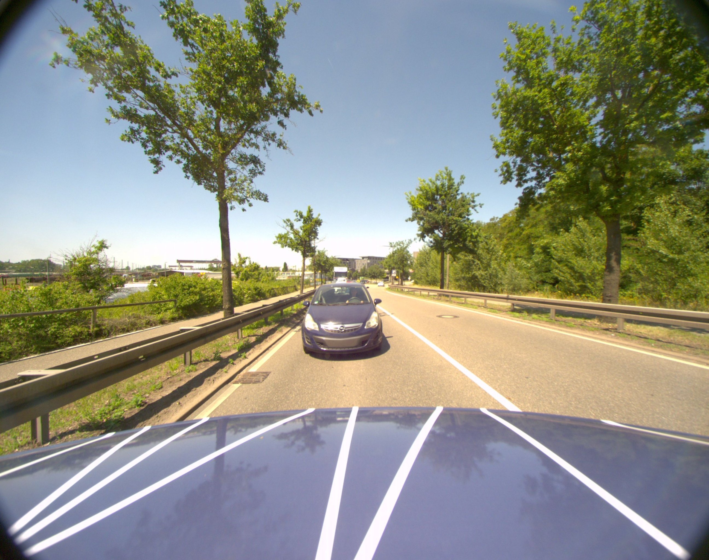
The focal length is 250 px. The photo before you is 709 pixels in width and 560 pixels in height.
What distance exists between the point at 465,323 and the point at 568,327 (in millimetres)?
2811

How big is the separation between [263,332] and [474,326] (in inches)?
267

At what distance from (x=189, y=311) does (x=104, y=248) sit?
6878mm

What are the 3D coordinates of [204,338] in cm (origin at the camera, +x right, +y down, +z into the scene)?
(-246, 90, 404)

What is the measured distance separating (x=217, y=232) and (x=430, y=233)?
15.2 meters

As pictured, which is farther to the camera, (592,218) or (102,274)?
(102,274)

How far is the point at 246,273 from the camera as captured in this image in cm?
2237

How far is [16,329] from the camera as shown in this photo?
493 centimetres

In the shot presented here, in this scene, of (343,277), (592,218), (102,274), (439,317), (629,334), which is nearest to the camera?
(629,334)

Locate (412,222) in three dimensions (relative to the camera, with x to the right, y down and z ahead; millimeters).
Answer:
(4467, -4695, 19597)

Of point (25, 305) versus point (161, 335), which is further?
point (161, 335)

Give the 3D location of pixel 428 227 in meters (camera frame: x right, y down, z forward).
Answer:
(5.15, -3.92, 17.65)

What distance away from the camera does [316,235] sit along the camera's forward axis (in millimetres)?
18607

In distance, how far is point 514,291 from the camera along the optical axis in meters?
20.2

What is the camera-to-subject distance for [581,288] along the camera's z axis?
16954mm

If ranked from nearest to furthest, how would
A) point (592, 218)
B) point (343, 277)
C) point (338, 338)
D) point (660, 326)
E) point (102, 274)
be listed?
1. point (338, 338)
2. point (660, 326)
3. point (592, 218)
4. point (102, 274)
5. point (343, 277)

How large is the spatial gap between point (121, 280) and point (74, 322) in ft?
32.3

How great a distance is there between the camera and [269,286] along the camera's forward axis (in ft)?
73.0

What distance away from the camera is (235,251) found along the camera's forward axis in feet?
80.0

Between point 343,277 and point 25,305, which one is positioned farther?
point 343,277

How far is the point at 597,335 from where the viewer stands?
20.6ft

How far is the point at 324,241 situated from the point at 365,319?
85.7 ft

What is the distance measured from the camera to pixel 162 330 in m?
8.21
